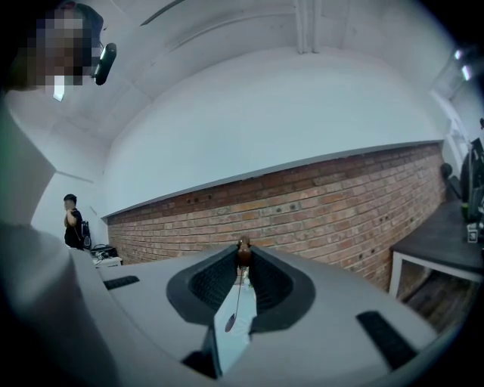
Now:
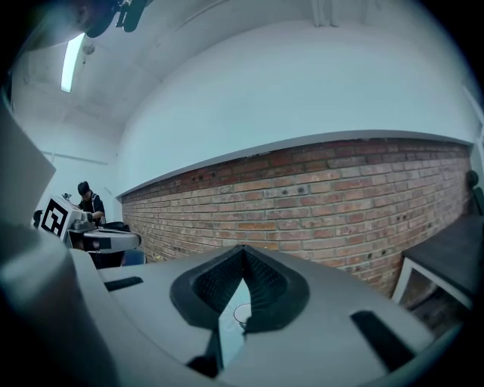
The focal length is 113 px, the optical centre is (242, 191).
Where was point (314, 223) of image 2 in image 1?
[308, 234]
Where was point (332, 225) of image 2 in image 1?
[323, 234]
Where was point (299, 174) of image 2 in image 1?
[289, 193]
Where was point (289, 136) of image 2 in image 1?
[280, 161]
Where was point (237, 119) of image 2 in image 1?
[232, 145]
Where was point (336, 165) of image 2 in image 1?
[321, 183]
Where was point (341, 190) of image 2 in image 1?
[327, 203]
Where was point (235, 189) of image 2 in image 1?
[232, 210]
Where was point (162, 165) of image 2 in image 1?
[155, 188]
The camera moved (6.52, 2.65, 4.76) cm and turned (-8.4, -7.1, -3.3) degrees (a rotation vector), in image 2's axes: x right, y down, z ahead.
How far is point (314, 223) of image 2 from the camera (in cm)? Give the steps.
Match in image 1: (308, 234)
Lens distortion: too large to triangulate
Depth by eye ≈ 50.7 cm
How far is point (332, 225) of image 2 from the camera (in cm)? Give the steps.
Match in image 1: (323, 234)
Lens distortion: too large to triangulate
Depth by eye ≈ 47.0 cm
